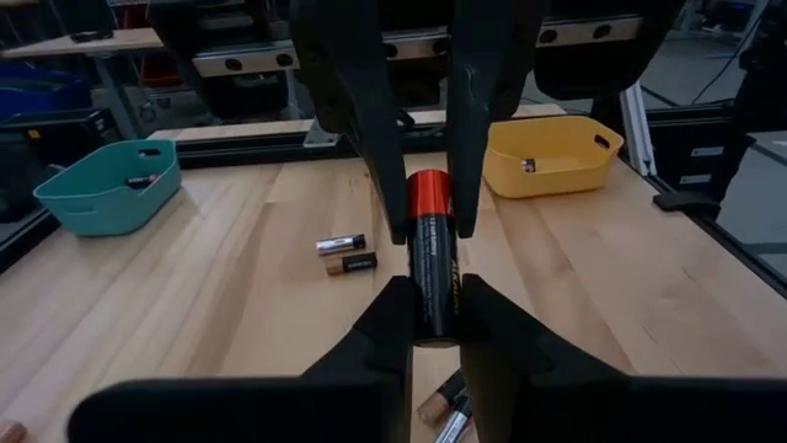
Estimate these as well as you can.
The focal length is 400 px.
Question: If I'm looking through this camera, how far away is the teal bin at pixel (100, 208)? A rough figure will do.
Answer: 43 centimetres.

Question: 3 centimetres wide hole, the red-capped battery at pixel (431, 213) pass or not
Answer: Yes.

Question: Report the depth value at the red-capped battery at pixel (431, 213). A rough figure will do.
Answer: 11 centimetres.

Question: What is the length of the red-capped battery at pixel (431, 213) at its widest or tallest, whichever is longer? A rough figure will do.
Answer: 5 centimetres.

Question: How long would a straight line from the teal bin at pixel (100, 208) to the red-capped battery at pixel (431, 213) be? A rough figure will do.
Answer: 46 centimetres.

